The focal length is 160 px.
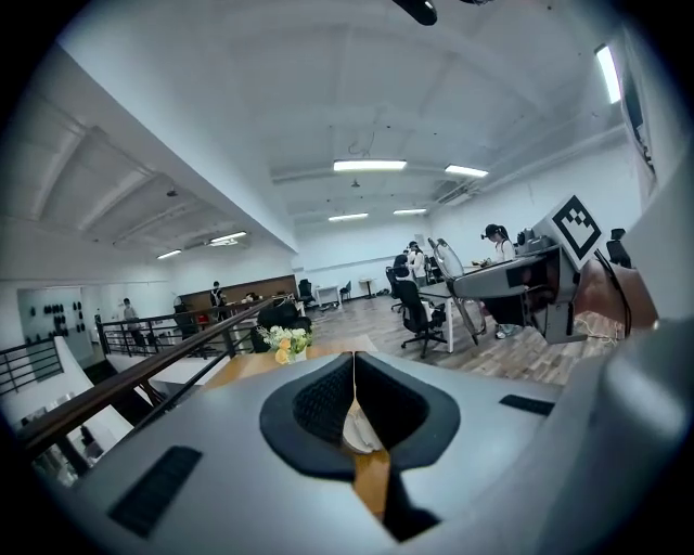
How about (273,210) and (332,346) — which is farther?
(273,210)

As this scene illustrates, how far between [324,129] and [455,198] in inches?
165.72

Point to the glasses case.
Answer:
[358, 426]

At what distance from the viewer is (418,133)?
233.6 centimetres

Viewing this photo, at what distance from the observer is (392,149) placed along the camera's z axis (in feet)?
9.03

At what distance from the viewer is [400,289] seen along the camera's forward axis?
198.2 centimetres

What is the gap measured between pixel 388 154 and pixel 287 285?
483.1 centimetres

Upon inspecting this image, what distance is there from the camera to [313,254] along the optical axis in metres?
5.52

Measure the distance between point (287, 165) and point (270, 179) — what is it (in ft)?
1.44

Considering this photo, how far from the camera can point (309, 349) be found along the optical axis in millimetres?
1036

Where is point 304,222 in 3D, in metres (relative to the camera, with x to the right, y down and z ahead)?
(-1.480, -1.783, 5.319)

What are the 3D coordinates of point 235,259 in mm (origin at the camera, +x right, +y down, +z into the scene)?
(-3797, -523, 4914)

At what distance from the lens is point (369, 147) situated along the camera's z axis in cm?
267.9

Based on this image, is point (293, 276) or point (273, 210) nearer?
point (273, 210)

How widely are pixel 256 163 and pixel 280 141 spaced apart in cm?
57.2

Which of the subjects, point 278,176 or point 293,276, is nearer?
point 278,176

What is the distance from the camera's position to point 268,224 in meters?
2.53

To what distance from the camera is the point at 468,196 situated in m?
3.98
